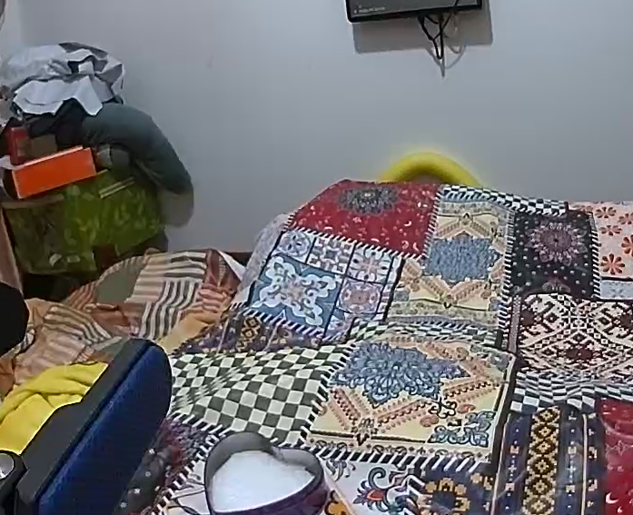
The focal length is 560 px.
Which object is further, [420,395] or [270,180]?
[270,180]

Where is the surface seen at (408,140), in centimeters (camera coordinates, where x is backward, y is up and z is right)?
(-166.0, 35.5, 27.6)

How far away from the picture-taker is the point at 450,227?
938 mm

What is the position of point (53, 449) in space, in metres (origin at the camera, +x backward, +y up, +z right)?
(-0.087, -0.034, -0.047)

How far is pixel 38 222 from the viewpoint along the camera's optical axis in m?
1.747

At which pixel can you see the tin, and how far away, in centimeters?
(262, 486), 43.4 centimeters

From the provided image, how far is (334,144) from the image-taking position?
1.752m

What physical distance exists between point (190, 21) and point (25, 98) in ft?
2.064

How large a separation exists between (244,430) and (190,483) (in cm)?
8.6

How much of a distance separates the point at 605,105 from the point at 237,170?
1216 mm

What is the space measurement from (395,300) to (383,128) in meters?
0.954

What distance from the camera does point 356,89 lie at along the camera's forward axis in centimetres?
165.4

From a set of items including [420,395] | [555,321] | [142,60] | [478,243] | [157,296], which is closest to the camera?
[420,395]

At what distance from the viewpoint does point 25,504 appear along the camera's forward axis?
0.074 m

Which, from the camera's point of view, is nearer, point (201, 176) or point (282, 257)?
point (282, 257)

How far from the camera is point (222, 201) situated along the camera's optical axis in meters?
1.994

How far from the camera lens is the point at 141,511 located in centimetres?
45.3

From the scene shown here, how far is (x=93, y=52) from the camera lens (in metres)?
1.723
